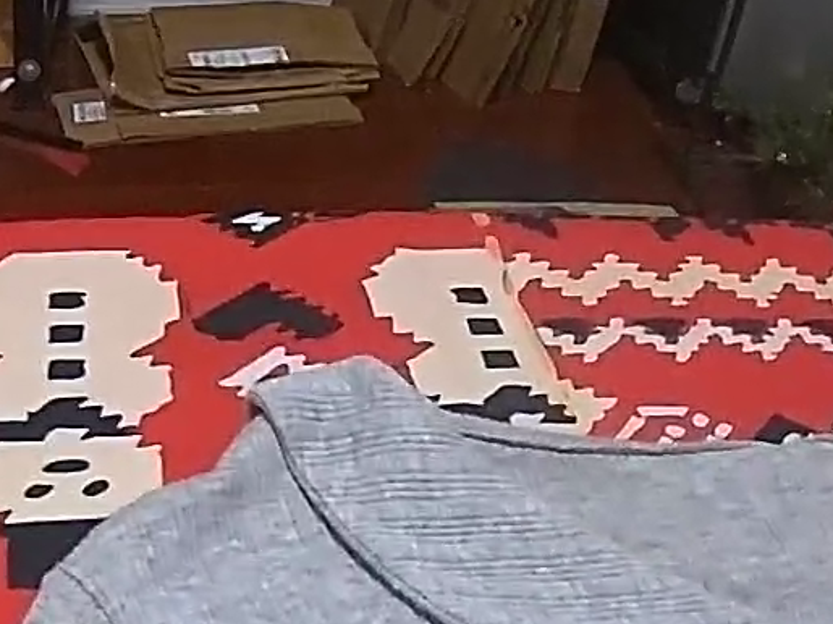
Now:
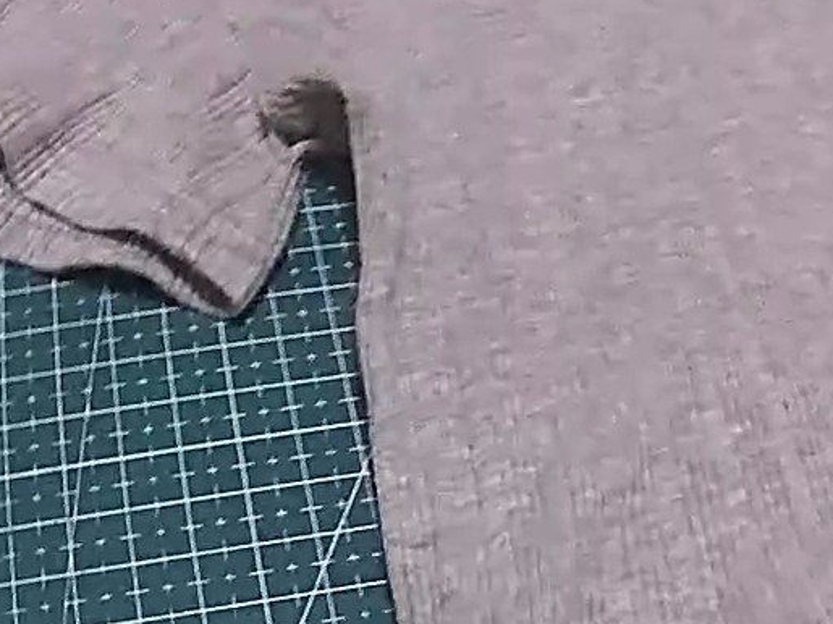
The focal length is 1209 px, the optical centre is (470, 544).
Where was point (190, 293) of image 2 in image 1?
out of view
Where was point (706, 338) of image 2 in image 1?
out of view
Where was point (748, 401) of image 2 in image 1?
out of view
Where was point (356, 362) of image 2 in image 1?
out of view
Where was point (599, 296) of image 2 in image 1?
out of view
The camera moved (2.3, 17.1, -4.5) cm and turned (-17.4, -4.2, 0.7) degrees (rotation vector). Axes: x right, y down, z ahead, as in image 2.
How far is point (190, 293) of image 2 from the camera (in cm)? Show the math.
In image 1: out of view, so can't triangulate
Depth ~ 21.5 cm
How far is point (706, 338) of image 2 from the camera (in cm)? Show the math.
In image 1: out of view, so can't triangulate
Depth ~ 22.3 cm
